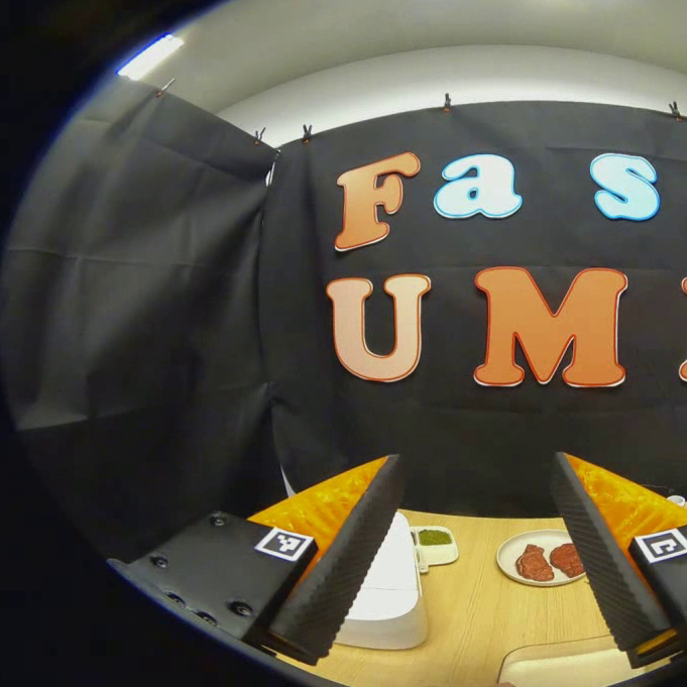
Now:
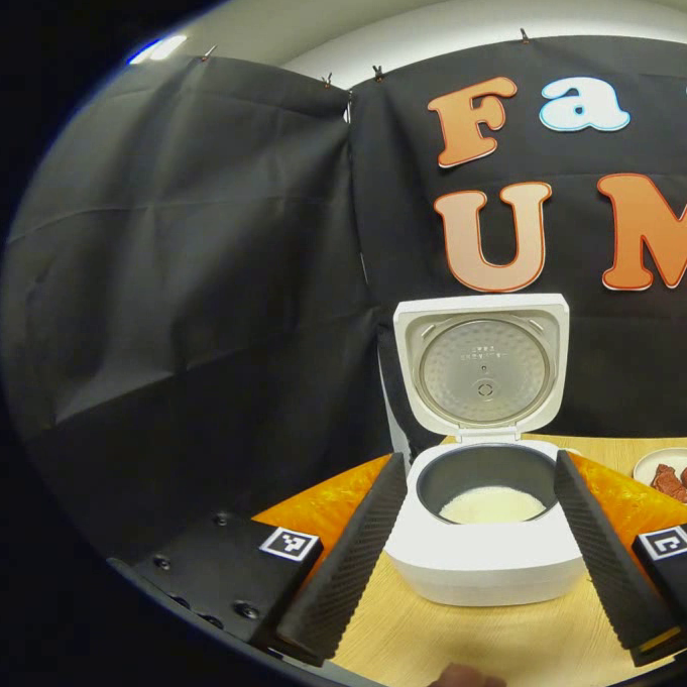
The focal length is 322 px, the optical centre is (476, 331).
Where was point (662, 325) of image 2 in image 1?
[536, 418]
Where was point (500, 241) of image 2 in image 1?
[382, 332]
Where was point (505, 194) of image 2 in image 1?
[389, 285]
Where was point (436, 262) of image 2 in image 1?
[326, 345]
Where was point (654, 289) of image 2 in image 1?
[525, 384]
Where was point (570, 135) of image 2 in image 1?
[459, 223]
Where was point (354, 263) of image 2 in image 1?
[253, 336]
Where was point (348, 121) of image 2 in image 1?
[268, 185]
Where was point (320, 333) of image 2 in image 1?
[214, 402]
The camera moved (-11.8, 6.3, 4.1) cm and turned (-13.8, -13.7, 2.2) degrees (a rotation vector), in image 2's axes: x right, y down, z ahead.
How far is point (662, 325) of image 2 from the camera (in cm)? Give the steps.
Same point in image 1: (536, 418)
Lens distortion: too large to triangulate
Estimated depth ≈ 64.9 cm
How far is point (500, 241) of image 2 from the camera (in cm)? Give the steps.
Same point in image 1: (382, 332)
Lens distortion: too large to triangulate
Estimated depth ≈ 80.8 cm
